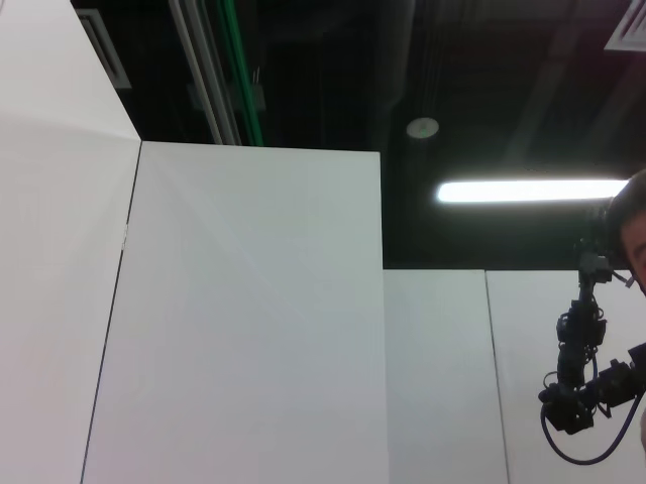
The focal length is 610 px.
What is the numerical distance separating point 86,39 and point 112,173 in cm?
18.2

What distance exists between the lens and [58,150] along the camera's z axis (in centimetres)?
72.5

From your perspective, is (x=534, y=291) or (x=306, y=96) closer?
(x=534, y=291)

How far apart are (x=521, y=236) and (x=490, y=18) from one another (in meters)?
2.12

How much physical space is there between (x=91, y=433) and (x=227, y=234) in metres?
0.33

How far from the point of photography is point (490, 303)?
1569 mm

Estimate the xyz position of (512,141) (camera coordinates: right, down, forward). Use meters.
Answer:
(1.303, -0.688, 4.116)

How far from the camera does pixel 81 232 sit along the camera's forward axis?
78.4cm

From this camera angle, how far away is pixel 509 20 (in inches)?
118.91

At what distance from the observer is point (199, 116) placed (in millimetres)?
3209

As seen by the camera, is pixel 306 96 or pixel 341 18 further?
pixel 306 96

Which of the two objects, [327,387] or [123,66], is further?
[123,66]

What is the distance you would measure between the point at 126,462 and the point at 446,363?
913mm

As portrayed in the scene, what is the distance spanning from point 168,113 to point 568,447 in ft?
8.22

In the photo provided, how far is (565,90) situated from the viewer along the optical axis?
139.01 inches

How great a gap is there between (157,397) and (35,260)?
0.838 feet

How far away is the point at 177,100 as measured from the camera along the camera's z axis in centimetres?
308.6

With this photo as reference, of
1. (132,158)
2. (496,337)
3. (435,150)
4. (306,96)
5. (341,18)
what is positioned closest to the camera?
(132,158)

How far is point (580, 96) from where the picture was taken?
3572mm

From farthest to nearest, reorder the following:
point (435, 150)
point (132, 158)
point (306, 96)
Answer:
point (435, 150)
point (306, 96)
point (132, 158)

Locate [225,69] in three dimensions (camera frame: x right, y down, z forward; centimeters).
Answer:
(-39.5, -76.7, 269.0)

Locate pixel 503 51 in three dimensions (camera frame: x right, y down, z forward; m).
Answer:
(0.979, -1.014, 3.252)

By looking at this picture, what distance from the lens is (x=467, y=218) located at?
15.501 ft
